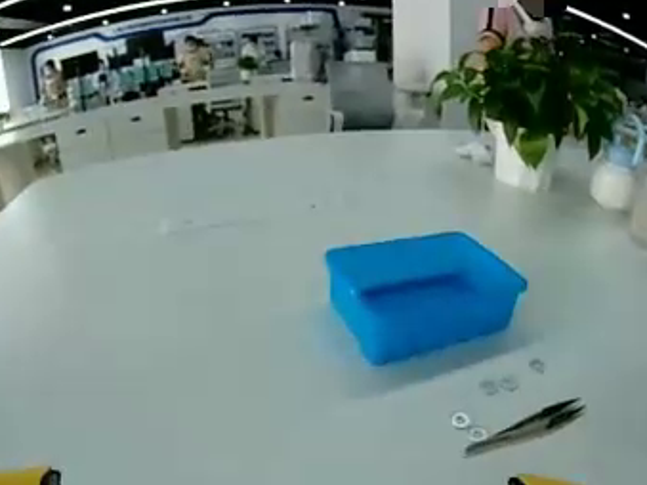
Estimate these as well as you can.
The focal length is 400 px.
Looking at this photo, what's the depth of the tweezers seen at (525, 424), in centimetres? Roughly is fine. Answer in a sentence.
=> The z-distance from the camera to the tweezers seen at (525, 424) is 26 cm.
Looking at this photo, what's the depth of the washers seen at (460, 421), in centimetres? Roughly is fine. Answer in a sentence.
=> The z-distance from the camera to the washers seen at (460, 421) is 27 cm.
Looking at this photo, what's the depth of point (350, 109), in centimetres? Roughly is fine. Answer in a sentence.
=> The z-distance from the camera to point (350, 109) is 256 cm.
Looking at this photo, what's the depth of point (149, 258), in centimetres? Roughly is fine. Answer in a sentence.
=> The z-distance from the camera to point (149, 258) is 50 cm.
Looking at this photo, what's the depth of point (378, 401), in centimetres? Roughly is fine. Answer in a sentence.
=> The z-distance from the camera to point (378, 401) is 29 cm.
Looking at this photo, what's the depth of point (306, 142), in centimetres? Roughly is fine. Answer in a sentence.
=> The z-distance from the camera to point (306, 142) is 105 cm.
